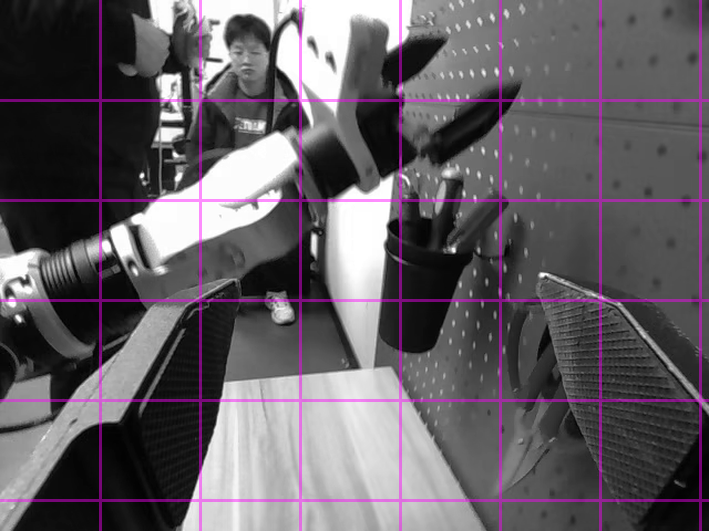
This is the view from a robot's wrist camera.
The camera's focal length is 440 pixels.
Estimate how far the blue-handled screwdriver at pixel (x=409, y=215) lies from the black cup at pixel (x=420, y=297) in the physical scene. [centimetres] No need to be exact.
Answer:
roughly 8 cm
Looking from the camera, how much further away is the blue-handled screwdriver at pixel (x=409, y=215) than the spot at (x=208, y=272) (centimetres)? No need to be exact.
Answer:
roughly 16 cm
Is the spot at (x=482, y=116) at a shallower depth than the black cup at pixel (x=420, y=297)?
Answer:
yes
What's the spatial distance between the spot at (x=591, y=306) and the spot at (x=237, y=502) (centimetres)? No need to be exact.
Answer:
roughly 46 cm
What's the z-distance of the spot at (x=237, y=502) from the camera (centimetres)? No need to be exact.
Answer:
roughly 44 cm
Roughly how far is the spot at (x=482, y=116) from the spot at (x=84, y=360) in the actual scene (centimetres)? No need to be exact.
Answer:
roughly 29 cm
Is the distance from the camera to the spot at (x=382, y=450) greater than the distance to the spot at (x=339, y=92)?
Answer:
yes
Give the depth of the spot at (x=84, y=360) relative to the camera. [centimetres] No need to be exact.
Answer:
roughly 26 cm
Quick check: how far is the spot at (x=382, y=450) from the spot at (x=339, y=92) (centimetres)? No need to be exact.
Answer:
roughly 43 cm
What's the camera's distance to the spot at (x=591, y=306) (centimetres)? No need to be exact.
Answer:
roughly 8 cm
